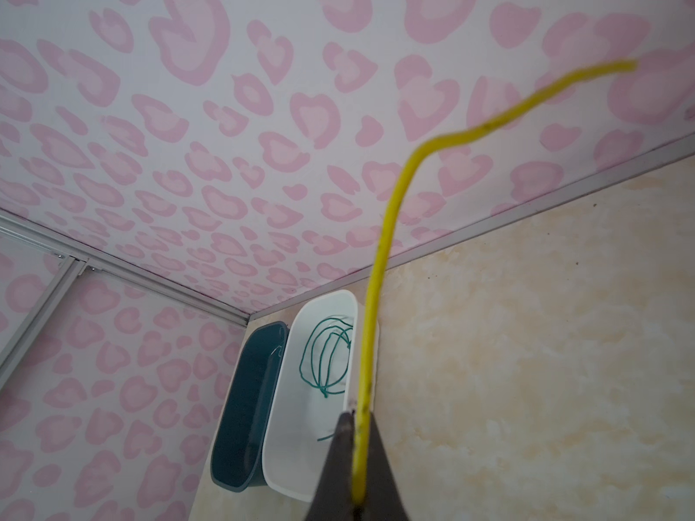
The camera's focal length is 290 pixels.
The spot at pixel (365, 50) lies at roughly 27.1 cm from the camera.
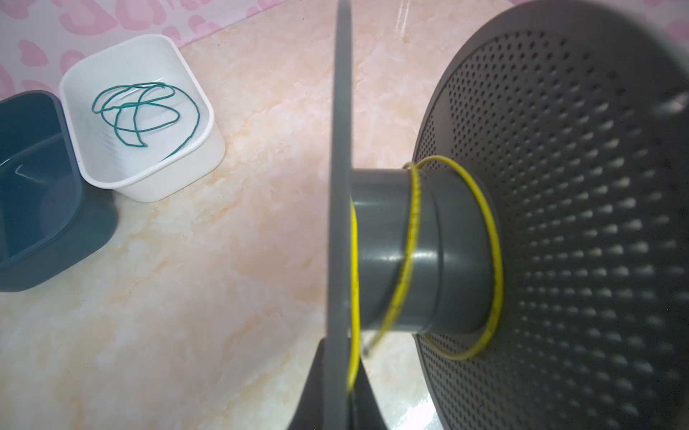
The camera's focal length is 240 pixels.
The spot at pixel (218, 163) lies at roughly 35.0 cm from the camera.
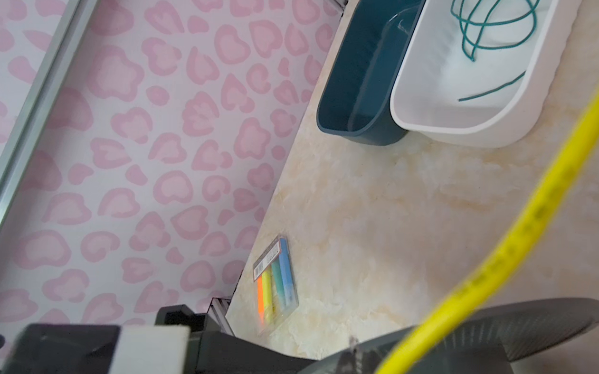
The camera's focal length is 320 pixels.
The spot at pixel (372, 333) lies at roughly 37.3 cm from the camera.
